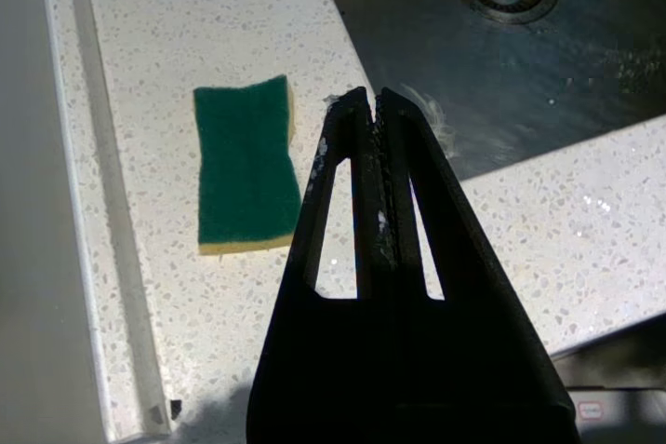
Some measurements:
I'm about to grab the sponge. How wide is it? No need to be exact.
0.05 m
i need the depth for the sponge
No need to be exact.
0.34 m
